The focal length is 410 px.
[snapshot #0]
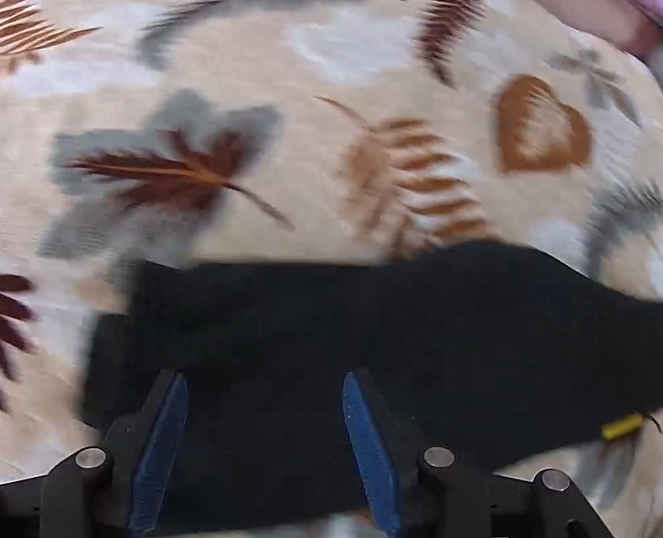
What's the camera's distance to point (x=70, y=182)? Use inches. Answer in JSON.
{"answer_in": 8.3}
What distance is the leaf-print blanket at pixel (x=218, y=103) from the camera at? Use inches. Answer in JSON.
{"answer_in": 9.9}
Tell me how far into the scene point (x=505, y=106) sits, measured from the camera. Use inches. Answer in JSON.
{"answer_in": 12.6}
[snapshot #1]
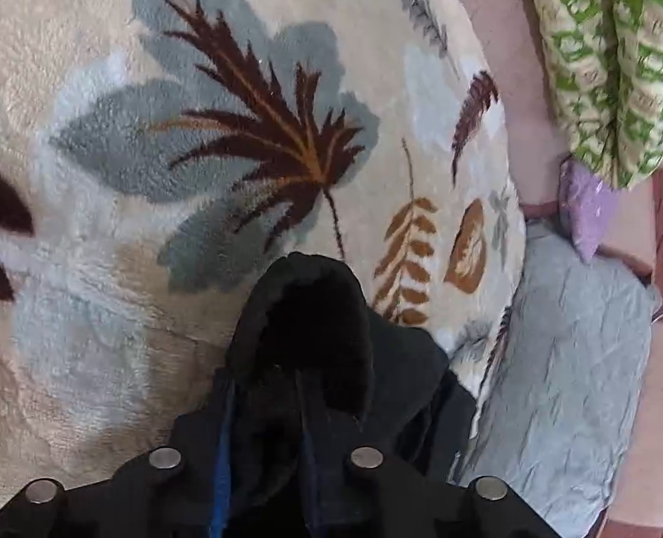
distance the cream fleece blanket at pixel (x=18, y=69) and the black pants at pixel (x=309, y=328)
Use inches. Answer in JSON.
{"answer_in": 4.7}
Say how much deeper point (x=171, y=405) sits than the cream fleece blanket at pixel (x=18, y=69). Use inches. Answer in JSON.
{"answer_in": 2.1}
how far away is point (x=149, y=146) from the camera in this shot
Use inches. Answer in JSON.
{"answer_in": 4.1}
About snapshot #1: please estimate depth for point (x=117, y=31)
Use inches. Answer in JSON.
{"answer_in": 3.5}
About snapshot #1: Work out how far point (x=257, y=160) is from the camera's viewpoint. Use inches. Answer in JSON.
{"answer_in": 5.7}
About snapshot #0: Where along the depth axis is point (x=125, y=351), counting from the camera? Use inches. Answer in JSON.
{"answer_in": 7.1}
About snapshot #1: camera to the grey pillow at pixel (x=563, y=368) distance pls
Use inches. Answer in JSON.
{"answer_in": 25.3}
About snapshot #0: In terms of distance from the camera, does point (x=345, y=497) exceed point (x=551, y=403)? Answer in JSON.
{"answer": false}
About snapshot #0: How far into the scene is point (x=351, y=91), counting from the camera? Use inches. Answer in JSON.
{"answer_in": 11.1}
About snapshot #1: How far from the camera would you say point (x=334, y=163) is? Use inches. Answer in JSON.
{"answer_in": 7.4}
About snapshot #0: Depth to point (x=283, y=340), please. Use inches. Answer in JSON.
{"answer_in": 7.9}
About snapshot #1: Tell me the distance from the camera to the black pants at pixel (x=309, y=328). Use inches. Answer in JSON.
{"answer_in": 5.5}
